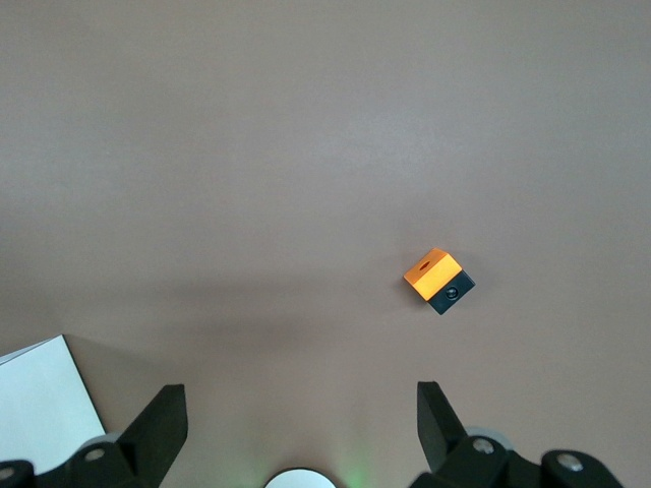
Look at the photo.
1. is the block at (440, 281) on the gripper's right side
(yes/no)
Yes.
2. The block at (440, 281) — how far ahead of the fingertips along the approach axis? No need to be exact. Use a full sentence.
The fingertips would draw level with the block at (440, 281) after a forward move of 41 cm.
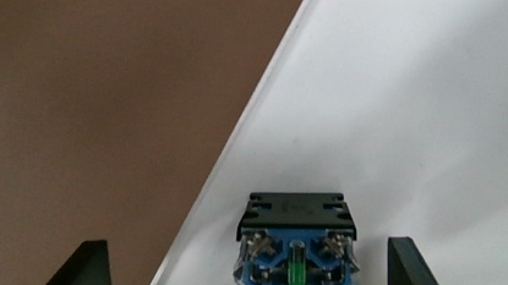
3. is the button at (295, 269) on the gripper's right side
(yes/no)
Yes.
